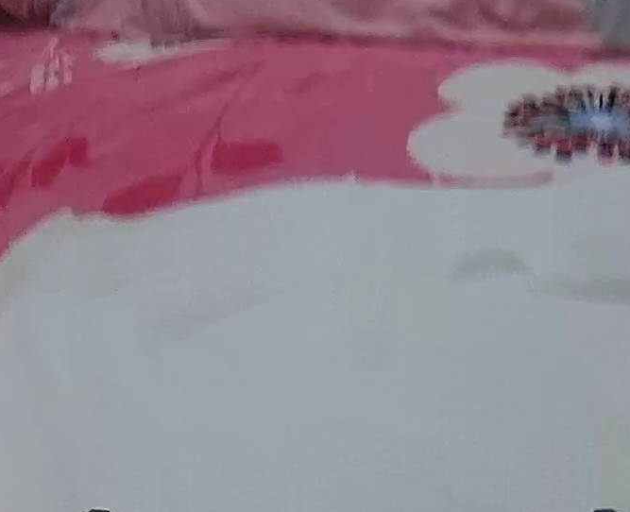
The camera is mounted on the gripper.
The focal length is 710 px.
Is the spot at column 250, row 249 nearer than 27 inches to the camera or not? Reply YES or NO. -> YES.
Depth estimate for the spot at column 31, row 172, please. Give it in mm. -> 456 millimeters.
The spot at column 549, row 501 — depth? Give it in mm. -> 175 millimeters.
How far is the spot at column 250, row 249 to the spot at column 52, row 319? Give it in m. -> 0.087 meters.
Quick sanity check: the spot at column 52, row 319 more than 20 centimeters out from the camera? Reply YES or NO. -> YES.
